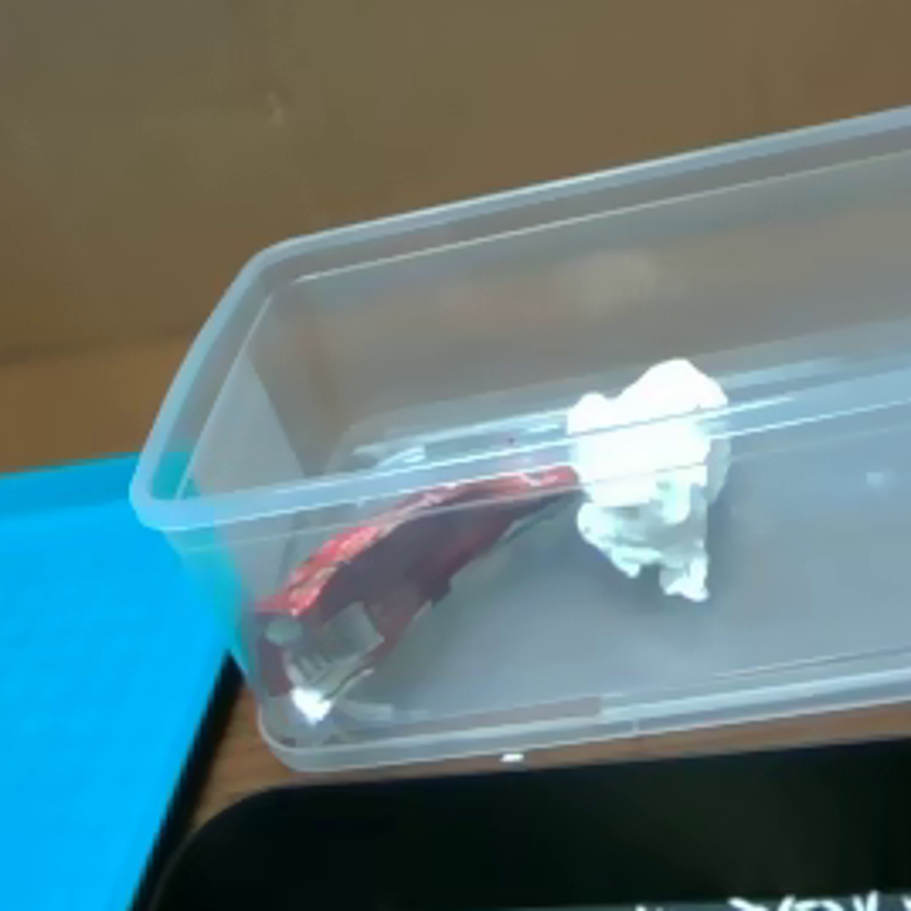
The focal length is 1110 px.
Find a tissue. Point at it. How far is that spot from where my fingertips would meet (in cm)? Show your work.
Where the fingertips would meet: pixel (473, 703), depth ≈ 9.5 cm
Tissue: pixel (647, 460), depth ≈ 27.6 cm
Ahead = object depth - fingertip depth = 27.6 - 9.5 = 18.1 cm
Right of the fingertips ≈ 4.3 cm
Down from the fingertips ≈ 0.6 cm
Distance = √(ahead² + right² + down²) = √(18.1² + 4.3² + 0.6²) = 18.6 cm
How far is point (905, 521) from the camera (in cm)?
29.5
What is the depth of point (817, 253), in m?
0.442
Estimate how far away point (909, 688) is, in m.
0.311
